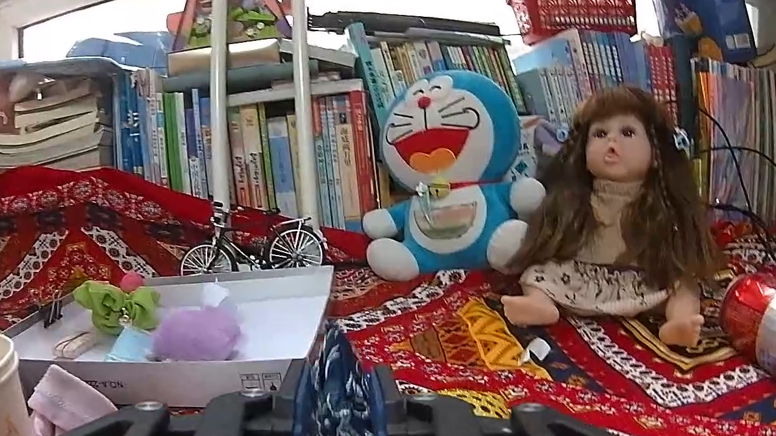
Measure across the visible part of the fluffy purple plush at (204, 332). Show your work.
Real size ≈ 7.0 cm
Opposite edges: (154, 332), (241, 332)
Size in pixels = 241 - 154 = 87 px
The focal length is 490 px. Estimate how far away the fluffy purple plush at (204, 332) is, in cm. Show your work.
Distance from the camera = focal length * real size / size in pixels = 490 * 7.0 / 87 = 39.4 cm
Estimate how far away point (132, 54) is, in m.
0.733
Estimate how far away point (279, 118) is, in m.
0.650
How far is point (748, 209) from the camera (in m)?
0.533
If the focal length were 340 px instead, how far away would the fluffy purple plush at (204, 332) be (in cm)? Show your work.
Distance from the camera = focal length * real size / size in pixels = 340 * 7.0 / 87 = 27.4 cm
